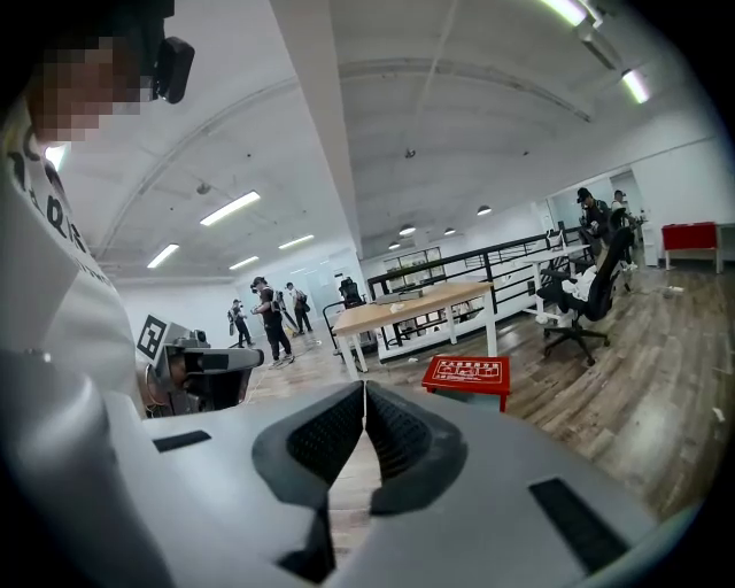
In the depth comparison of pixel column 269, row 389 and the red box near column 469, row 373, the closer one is the red box near column 469, row 373.
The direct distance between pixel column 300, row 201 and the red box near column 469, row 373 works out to 5.12m.
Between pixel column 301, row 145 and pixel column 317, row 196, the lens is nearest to pixel column 301, row 145.
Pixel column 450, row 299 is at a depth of 1.13m.
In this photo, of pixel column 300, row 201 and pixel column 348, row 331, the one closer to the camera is pixel column 348, row 331.
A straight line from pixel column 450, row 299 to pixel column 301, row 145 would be 3.48m long.
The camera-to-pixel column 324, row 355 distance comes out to 2.82m.
